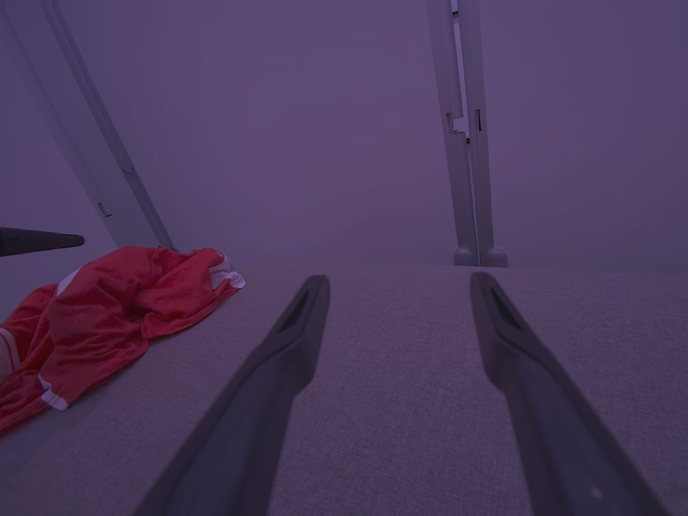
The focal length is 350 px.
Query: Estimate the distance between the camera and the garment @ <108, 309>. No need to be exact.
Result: 41 centimetres
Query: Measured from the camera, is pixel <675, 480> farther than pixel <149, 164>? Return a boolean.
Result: false
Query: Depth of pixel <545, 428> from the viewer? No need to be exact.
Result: 6 centimetres
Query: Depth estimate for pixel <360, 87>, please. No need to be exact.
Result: 66 centimetres
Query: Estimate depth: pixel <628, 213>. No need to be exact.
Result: 52 centimetres
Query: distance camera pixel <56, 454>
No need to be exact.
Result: 31 centimetres
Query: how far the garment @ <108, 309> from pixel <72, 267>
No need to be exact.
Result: 59 centimetres
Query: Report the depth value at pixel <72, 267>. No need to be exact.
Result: 88 centimetres
